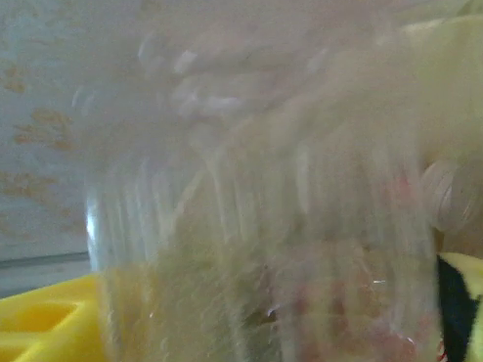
Operator: For a grab at the centre of this view, which way should the robot correct to get the bottle at [470, 196], right or left?
Robot: right
Operator: In the camera's view, which way, left or right, should the white cap at [438, 178] be pushed to move it away from the gripper?
Robot: right
